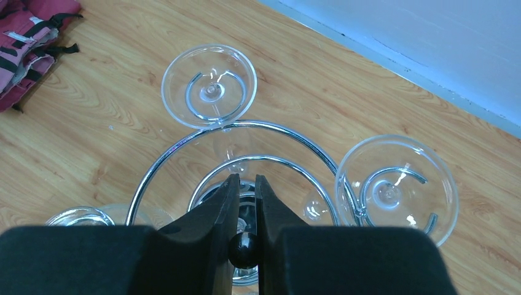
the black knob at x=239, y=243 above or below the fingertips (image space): Below.
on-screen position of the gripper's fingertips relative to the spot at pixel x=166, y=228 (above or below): Above.
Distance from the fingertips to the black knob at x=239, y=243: 5 centimeters.
